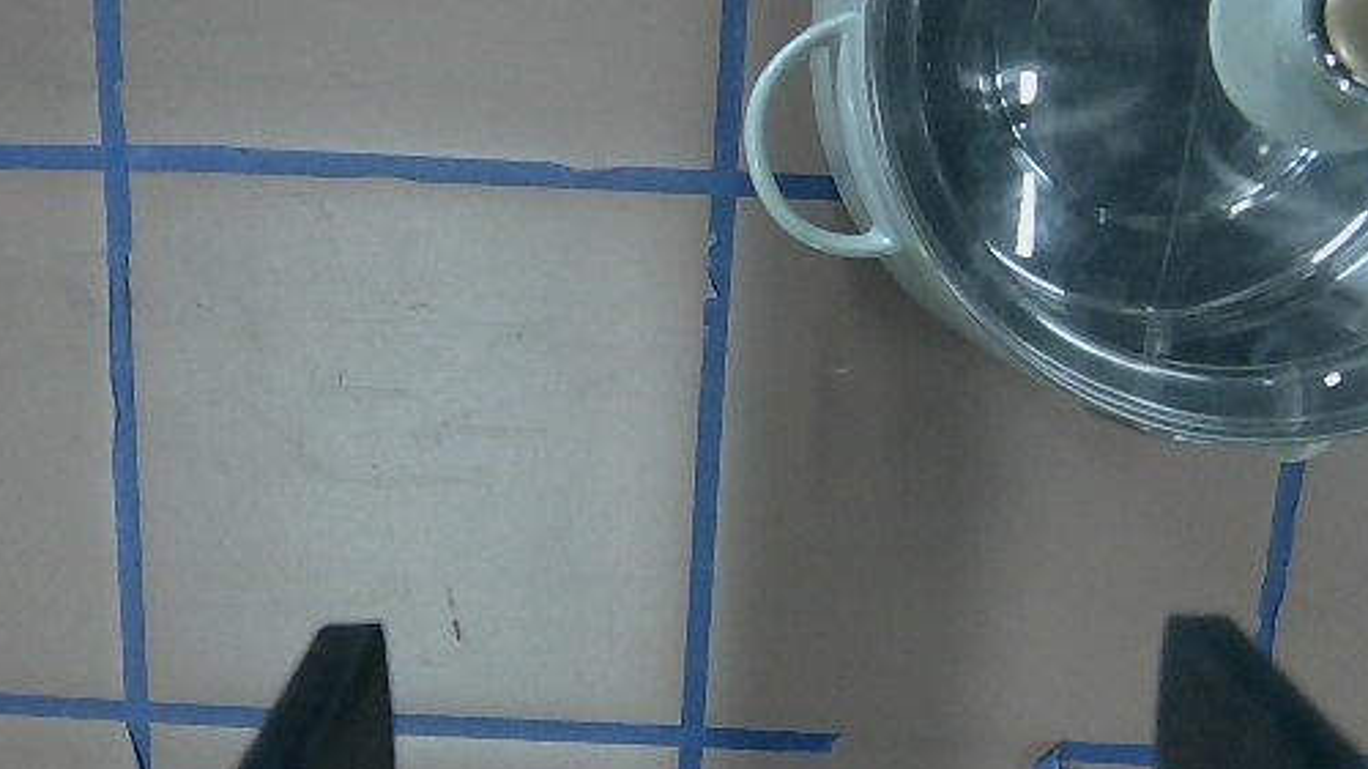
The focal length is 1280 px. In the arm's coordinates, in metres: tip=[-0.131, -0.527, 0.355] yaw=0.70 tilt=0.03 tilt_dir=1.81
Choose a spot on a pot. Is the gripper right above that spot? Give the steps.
Pot: pixel (1164, 47)
Spot straight below the gripper: (717, 280)
Gap right in the image ≈ 0.156 m
Gap up in the image ≈ 0.086 m
Image right, in the arm's axes = (cos(yaw), sin(yaw)) = (cos(0.70), sin(0.70)) = (0.765, 0.644)
Image up, in the arm's axes = (-sin(yaw), cos(yaw)) = (-0.644, 0.765)
Move = gap right × image right + gap up × image up = 0.156 × (0.765, 0.644) + 0.086 × (-0.644, 0.765) = (0.064, 0.166) m
Target = tip + move = (-0.131, -0.527) + (0.064, 0.166) = (-0.067, -0.361) m
Length of the move = √(0.064² + 0.166²) = 0.178 m
Lined up (within 0.02 m)? 0.178 ≥ 0.02, so no
